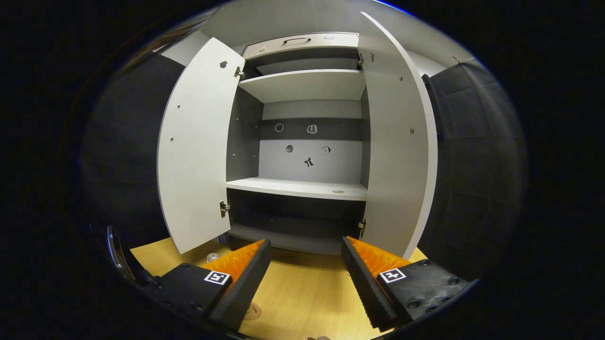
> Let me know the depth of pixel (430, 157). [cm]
12.7 cm
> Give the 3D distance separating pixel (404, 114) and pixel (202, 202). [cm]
55.5 cm
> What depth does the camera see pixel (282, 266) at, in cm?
46.8 cm
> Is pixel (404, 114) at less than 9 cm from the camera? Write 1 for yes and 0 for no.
0
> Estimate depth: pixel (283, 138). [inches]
27.2 in
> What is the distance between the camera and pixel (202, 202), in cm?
39.1 cm
